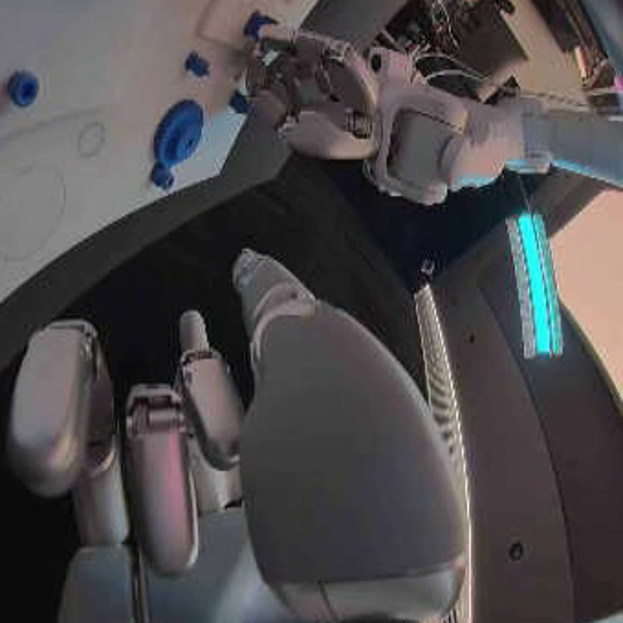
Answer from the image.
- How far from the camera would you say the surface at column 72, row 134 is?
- about 100 millimetres
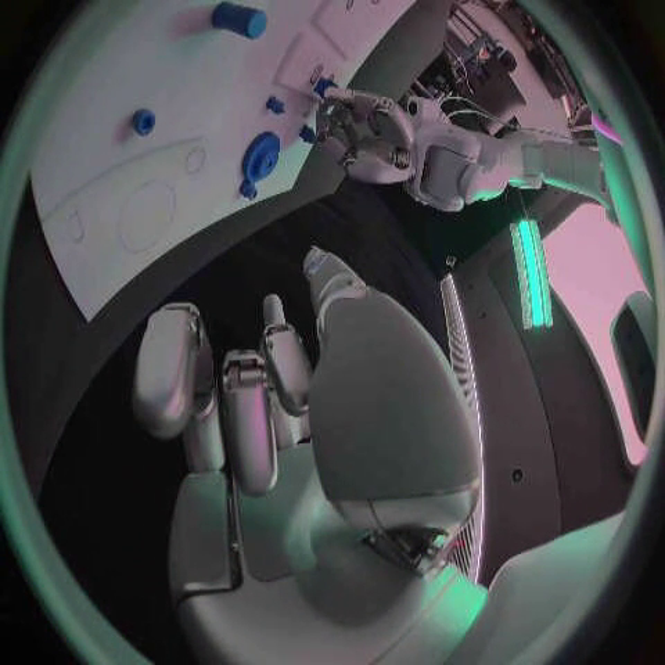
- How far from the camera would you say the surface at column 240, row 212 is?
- about 279 millimetres
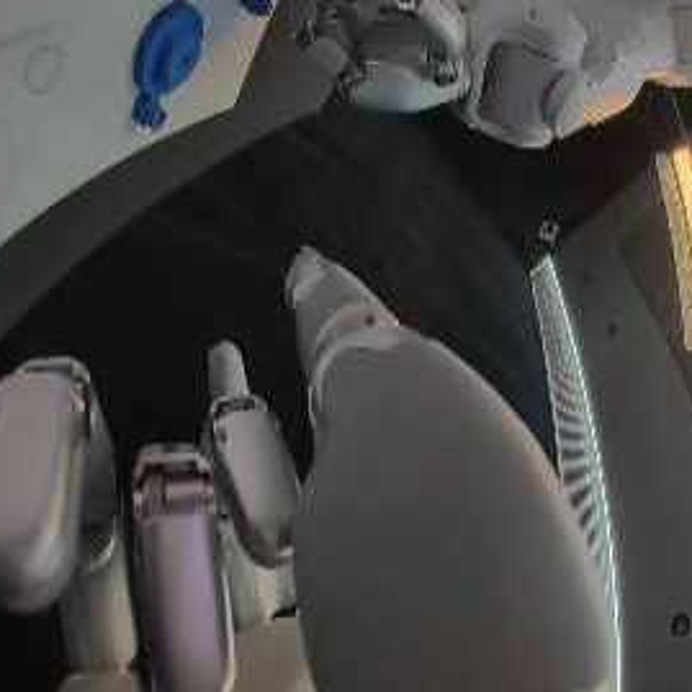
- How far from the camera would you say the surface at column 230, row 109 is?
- about 387 millimetres
